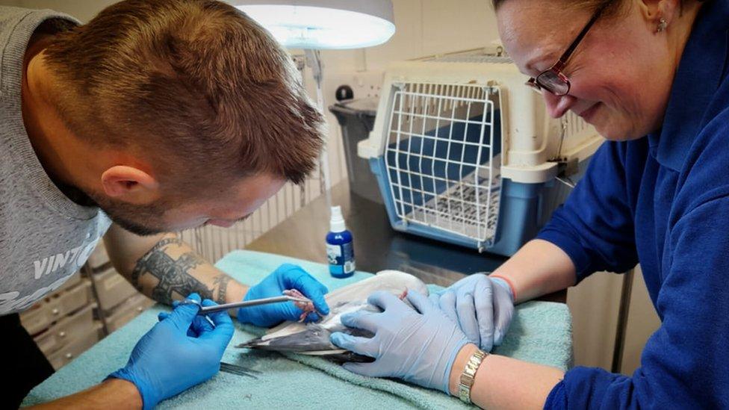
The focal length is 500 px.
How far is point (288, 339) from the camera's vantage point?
88cm

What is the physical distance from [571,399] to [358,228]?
85 cm

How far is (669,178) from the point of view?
28.4 inches

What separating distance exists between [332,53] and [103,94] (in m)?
1.48

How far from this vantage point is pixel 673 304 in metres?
0.58

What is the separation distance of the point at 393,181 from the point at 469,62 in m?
0.37

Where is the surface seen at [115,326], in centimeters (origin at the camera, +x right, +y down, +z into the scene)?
(-101, 49, 202)

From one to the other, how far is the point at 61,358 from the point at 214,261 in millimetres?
687

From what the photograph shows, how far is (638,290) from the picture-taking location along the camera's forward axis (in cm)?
169

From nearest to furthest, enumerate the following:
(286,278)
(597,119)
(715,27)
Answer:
1. (715,27)
2. (597,119)
3. (286,278)

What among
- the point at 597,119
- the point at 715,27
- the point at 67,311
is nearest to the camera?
the point at 715,27

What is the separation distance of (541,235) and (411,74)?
48 centimetres

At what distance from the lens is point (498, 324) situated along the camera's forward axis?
861 millimetres

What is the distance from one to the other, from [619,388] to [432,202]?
727 mm

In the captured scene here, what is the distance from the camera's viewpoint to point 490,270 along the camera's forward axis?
45.7 inches

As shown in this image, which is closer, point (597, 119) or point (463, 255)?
point (597, 119)

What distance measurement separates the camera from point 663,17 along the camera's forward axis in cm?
61

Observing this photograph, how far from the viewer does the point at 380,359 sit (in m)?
0.80

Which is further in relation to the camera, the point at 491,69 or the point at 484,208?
the point at 484,208

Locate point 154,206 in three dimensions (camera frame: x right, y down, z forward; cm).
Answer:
(-32, 0, 77)

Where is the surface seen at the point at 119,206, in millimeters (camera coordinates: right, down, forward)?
(-381, 2, 777)

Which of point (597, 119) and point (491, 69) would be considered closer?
point (597, 119)

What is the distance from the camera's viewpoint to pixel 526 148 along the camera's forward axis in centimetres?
106
